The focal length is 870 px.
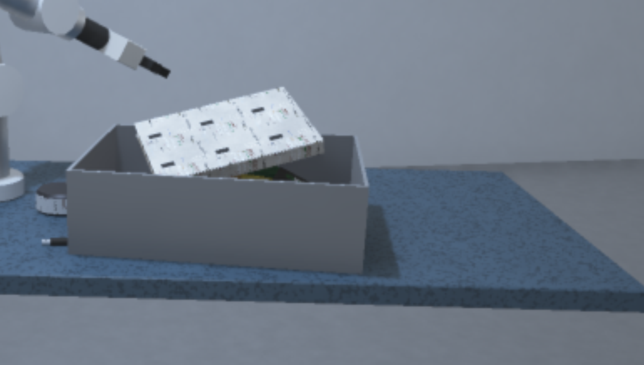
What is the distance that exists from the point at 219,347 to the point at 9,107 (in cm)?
144.6

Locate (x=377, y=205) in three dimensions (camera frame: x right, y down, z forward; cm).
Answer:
(8.9, 3.7, 148.3)

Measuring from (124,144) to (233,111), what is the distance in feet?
0.757

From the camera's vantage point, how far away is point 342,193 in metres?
1.145

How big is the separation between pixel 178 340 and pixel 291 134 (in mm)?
1554

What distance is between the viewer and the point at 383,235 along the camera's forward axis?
1.336 meters

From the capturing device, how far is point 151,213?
3.771ft

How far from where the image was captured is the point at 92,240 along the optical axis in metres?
1.159

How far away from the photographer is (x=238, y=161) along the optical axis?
1.204 metres

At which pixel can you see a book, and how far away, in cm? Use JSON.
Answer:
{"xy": [230, 136], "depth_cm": 125.5}

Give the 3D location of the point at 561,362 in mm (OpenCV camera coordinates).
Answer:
(697, 533, 2744)

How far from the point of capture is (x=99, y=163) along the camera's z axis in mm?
1307

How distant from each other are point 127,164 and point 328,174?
13.14 inches

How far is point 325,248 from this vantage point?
116.6 centimetres

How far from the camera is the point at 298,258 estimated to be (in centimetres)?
116.9
